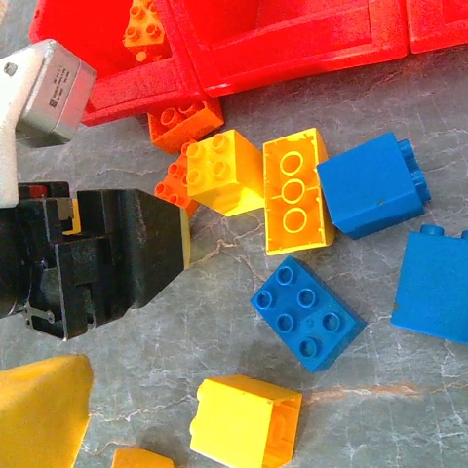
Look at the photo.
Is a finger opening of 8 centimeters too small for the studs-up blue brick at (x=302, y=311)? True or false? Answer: false
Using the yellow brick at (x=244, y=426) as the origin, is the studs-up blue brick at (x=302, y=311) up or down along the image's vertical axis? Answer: up
